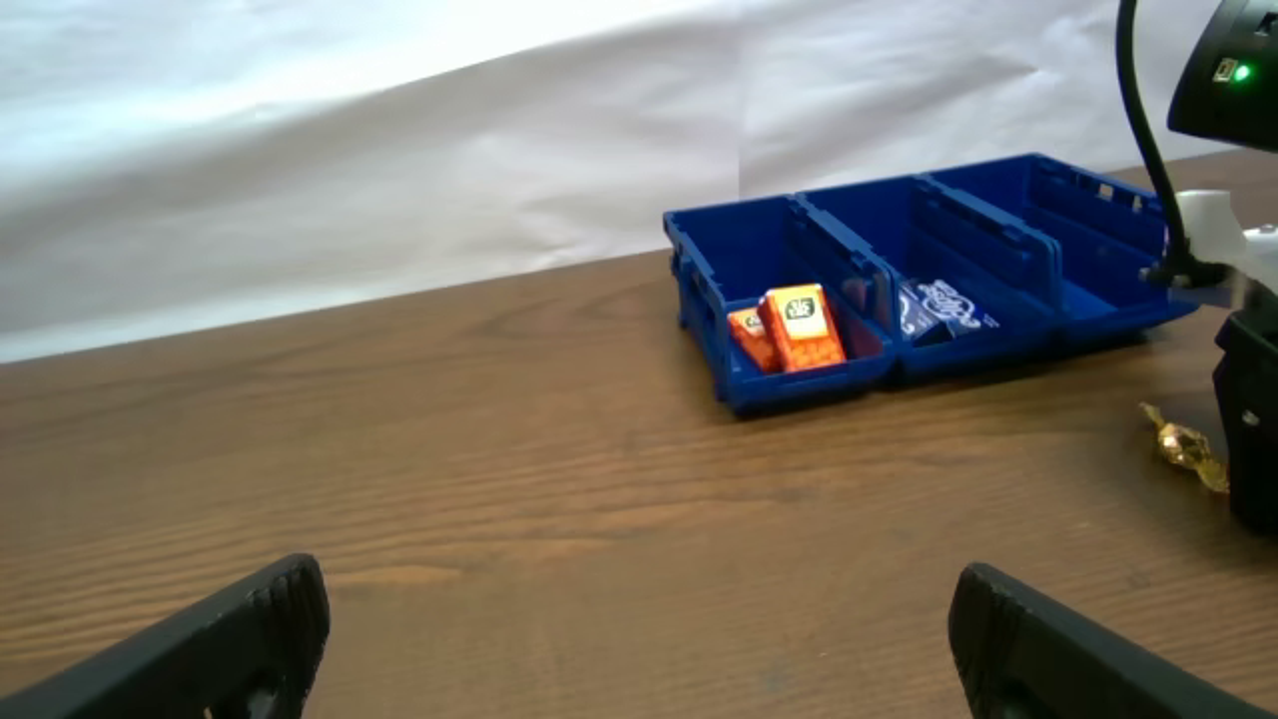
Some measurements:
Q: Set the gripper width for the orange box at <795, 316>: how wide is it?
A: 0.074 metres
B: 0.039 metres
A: B: 0.039 metres
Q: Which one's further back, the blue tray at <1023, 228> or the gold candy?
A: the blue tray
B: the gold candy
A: A: the blue tray
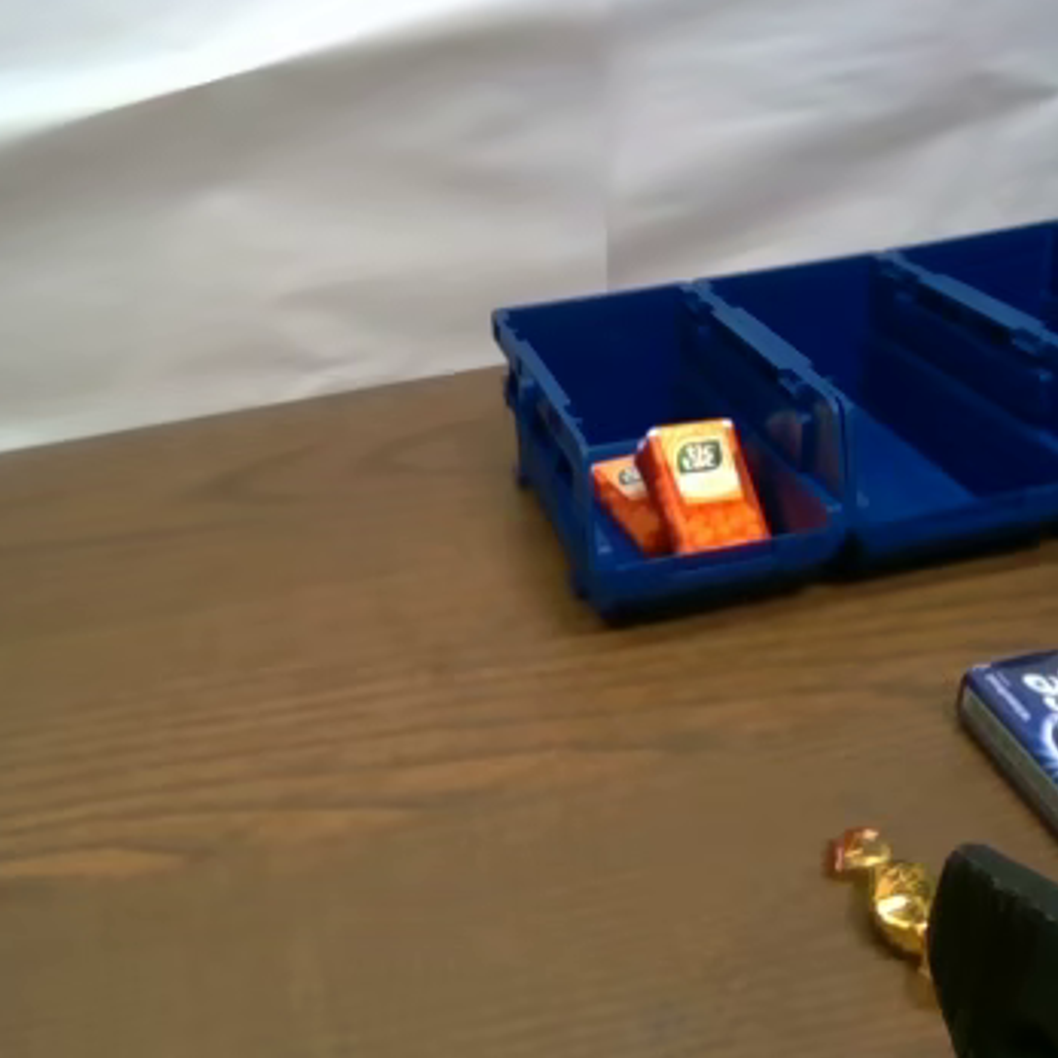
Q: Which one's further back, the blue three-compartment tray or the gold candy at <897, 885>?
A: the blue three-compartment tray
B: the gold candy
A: A: the blue three-compartment tray
